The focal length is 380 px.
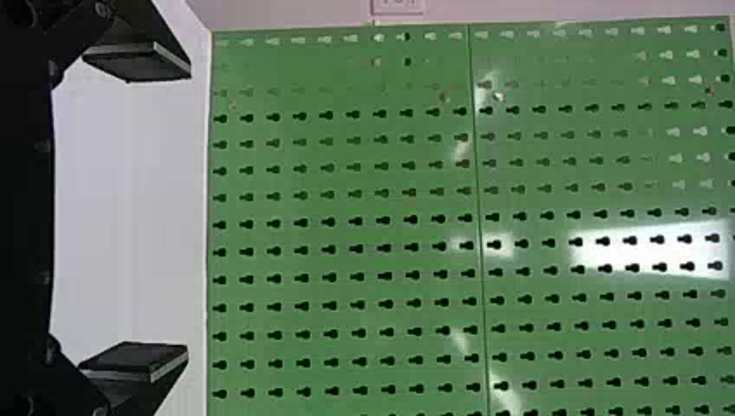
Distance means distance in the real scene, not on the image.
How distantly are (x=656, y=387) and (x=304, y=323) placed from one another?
0.639 meters

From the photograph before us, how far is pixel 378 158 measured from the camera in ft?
2.310

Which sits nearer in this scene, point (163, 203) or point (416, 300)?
point (163, 203)

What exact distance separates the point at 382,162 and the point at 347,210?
0.366 ft

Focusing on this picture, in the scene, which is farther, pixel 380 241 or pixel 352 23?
pixel 352 23

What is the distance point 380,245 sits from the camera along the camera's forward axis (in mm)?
701

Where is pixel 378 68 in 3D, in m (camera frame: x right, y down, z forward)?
(0.024, -0.274, 0.721)

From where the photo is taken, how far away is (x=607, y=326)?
674 mm

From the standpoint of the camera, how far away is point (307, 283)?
0.680 meters

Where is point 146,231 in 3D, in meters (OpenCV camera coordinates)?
(-0.306, 0.029, 0.517)

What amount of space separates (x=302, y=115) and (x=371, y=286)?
353 millimetres

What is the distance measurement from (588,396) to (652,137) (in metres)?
0.495

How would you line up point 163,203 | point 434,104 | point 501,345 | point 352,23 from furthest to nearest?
1. point 352,23
2. point 434,104
3. point 501,345
4. point 163,203

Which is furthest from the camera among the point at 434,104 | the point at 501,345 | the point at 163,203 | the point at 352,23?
the point at 352,23

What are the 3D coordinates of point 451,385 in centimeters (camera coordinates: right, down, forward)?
(15.1, 31.2, 66.4)

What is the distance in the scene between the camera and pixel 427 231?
0.691 meters

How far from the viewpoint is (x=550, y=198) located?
27.40 inches

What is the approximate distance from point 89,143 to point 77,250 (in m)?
0.123

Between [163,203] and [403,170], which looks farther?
[403,170]

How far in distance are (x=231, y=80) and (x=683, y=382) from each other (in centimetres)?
99.7

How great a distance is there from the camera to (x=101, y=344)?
430 millimetres

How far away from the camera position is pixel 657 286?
0.680m

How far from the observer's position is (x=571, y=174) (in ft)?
2.296
